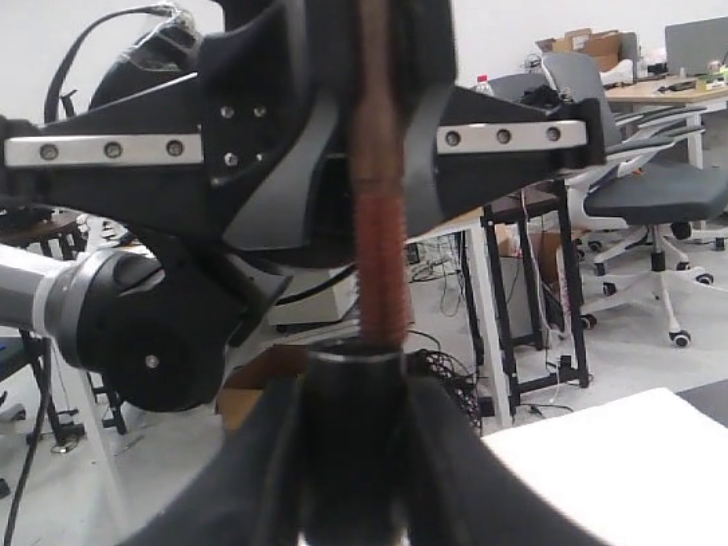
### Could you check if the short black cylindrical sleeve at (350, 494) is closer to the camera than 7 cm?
No.

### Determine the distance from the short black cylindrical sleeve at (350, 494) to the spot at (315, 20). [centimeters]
7.8 cm.

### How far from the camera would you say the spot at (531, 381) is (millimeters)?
2279 mm.

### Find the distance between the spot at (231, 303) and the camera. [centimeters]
27.3 cm.

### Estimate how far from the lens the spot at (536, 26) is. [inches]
165.3 in.

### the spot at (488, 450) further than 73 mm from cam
Yes.

